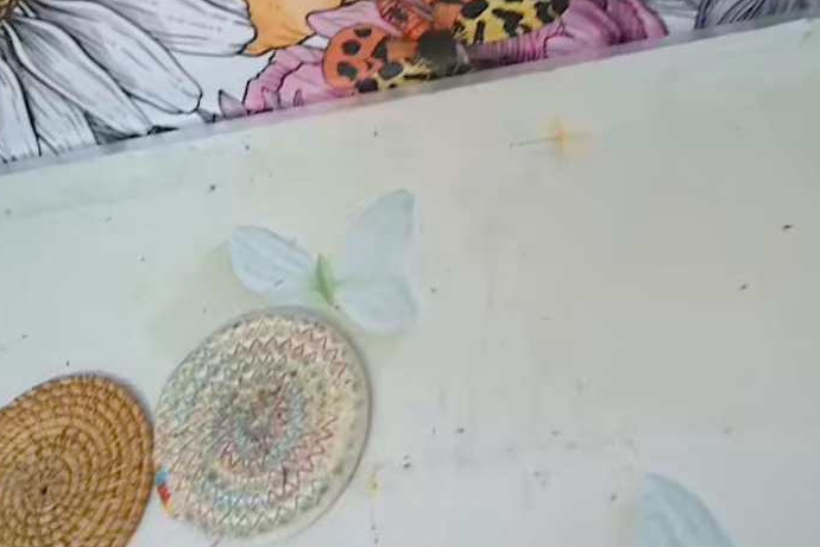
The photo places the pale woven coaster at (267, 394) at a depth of 38.0 centimeters.
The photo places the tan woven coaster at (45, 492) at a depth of 37.3 centimeters.
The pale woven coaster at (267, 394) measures 10.1 centimeters across.
